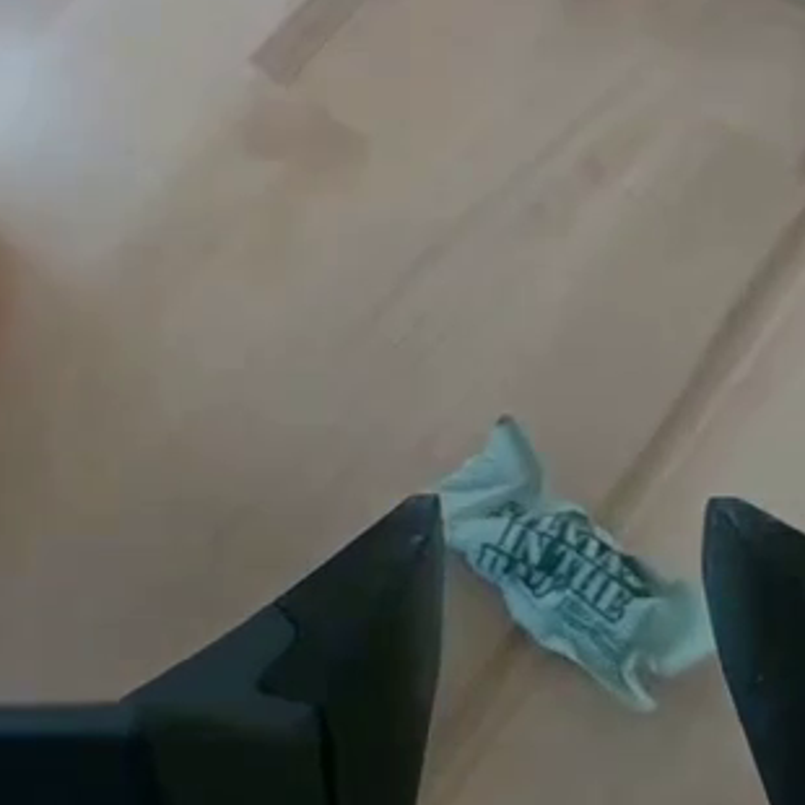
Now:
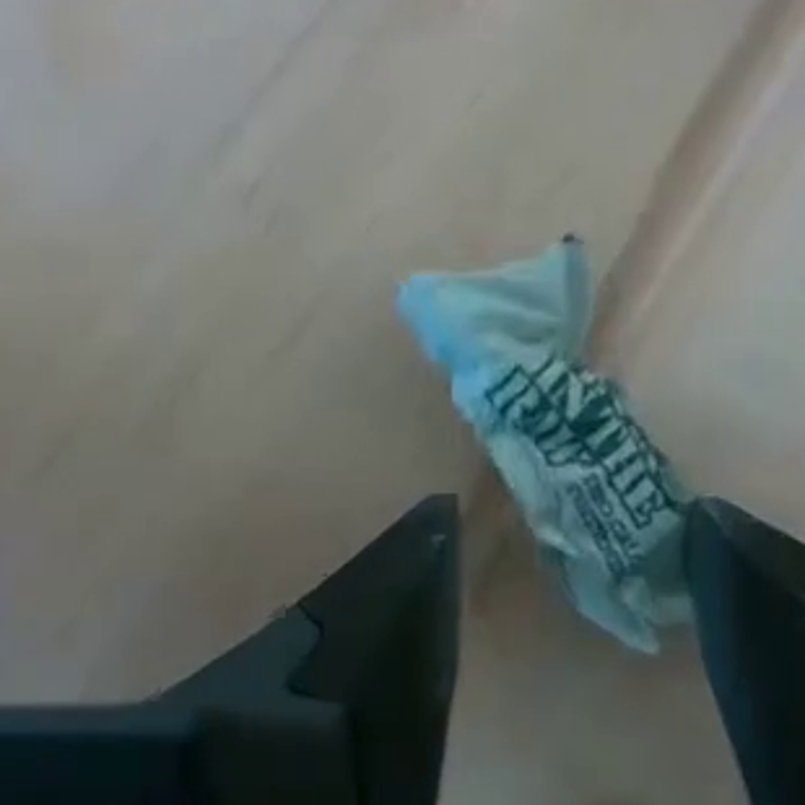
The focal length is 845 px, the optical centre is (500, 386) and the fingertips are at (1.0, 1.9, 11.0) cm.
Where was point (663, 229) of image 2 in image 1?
[692, 410]
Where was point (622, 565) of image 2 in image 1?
[613, 650]
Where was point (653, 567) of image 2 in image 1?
[642, 640]
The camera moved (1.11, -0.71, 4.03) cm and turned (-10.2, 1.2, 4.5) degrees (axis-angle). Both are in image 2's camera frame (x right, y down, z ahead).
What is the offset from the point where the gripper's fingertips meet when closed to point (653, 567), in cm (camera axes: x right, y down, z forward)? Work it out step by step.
Match in image 1: (642, 640)
Lens distortion: small
Corrected for the turn = (642, 640) rotated by (10.2, -1.2, -4.5) degrees = (632, 472)
Shift in y = 472 - 567 = -95 px
Pixels from centre = 472 - 386 = 86 px
Depth = (focal length * move down - pixels from centre * move ahead) / shift = (845 * (-0.71) - 86 * 4.03) / (-95) = (-599.95 - 346.58) / (-95) = -946.53 / (-95) = 10.0 cm
Right of the camera = (x - centre x) * depth / focal length = (653 - 500) * 10.0 / 845 = 1.8 cm
Down from the camera = (y - centre y) * depth / focal length = (567 - 386) * 10.0 / 845 = 2.1 cm
Offset = (right, down, depth) - fingertips = (1.8, 2.1, 10.0) - (1.0, 1.9, 11.0) = (0.8, 0.2, -1.0) cm
If I closed now, would that point be between the fingertips? yes
